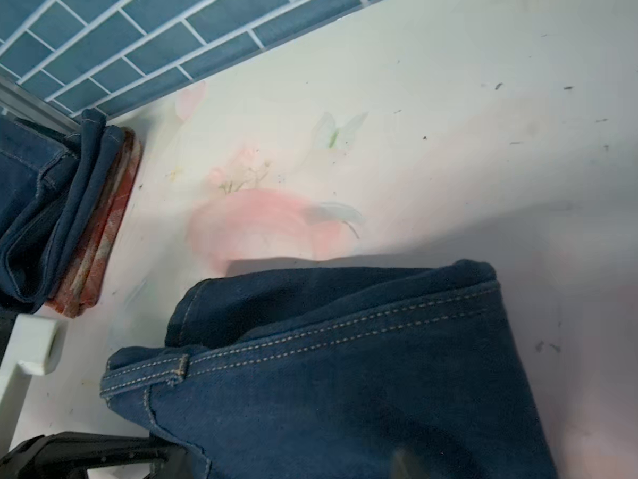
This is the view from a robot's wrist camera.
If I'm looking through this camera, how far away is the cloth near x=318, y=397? 0.156 metres
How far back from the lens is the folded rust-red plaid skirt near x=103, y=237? 0.385 metres
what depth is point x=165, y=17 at 0.397 metres
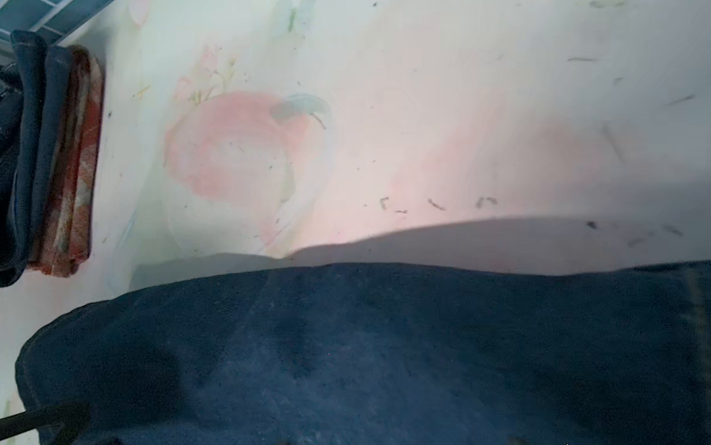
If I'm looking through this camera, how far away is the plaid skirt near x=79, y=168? 0.424 metres
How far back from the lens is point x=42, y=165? 0.402 metres
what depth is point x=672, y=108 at 0.140 metres
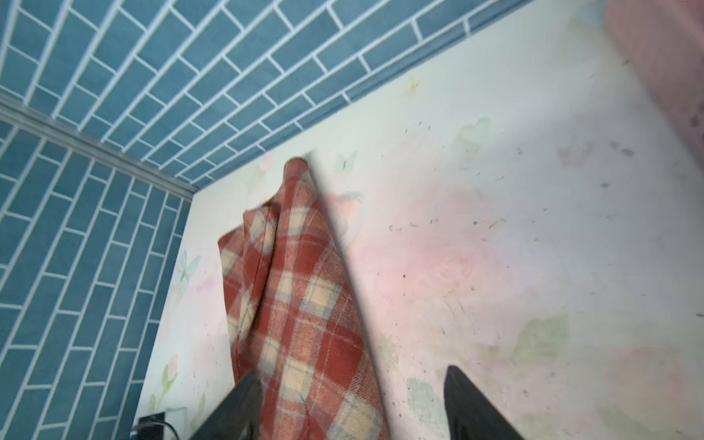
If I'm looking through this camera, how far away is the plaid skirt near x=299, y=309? 0.340 metres
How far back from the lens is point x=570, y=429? 0.197 metres
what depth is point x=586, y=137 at 0.262 metres
